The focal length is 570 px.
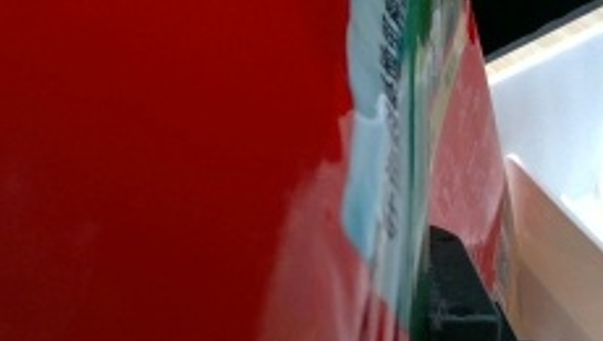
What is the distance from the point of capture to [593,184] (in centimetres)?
25.7

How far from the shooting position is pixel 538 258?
22.3 cm

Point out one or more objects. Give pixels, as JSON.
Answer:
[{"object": "packet", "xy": [77, 213]}]

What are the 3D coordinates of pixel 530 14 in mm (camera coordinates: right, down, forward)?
(514, -347, 1271)

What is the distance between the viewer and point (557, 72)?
21.7cm

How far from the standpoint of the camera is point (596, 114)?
234mm

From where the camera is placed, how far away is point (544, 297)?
0.736 ft

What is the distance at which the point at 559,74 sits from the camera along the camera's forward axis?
0.218 m

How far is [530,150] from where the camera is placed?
237mm

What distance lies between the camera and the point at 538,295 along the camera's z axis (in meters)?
0.226

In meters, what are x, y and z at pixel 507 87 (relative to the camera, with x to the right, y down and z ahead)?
(0.079, -0.032, 0.217)
